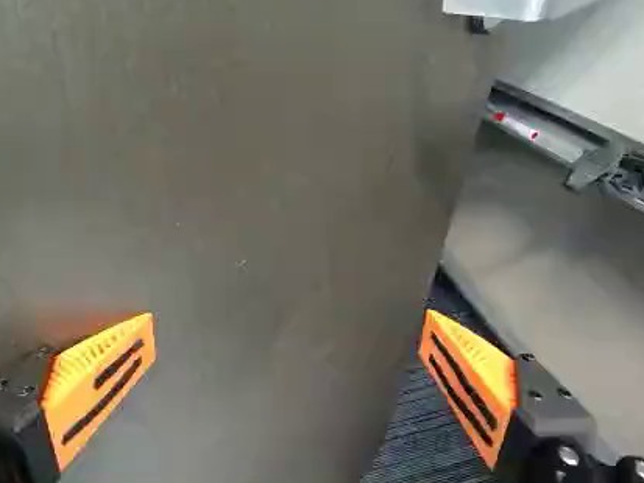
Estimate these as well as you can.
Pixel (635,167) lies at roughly 0.70 m from the camera.
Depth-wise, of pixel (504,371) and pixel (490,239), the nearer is pixel (504,371).
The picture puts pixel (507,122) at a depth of 0.91 m.
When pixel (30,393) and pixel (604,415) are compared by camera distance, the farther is pixel (604,415).
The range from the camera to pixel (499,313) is 1.28 m.
